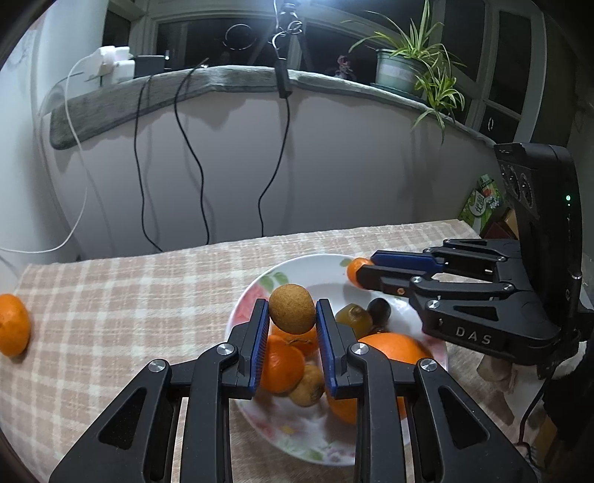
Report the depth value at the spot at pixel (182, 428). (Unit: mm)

It's 110 millimetres away.

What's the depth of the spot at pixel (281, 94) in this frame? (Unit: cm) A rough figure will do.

Somewhere near 28 centimetres.

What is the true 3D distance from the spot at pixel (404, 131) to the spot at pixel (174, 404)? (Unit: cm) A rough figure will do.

54 centimetres

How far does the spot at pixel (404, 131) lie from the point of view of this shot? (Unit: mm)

Approximately 405 millimetres.

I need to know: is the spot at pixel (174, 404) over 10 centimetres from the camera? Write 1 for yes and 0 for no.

0

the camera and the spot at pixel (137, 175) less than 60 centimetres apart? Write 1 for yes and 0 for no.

1

